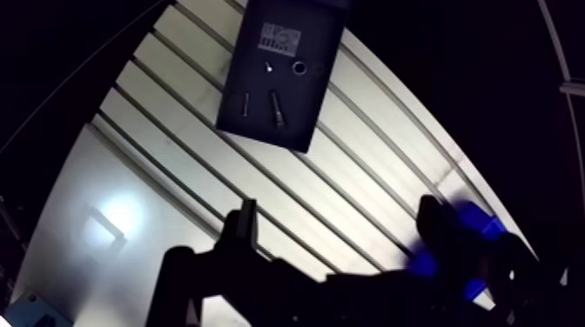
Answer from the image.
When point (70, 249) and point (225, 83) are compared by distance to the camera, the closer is point (225, 83).
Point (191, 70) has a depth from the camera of 437 mm.
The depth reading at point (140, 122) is 460 mm.
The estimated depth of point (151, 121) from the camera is 461 mm.
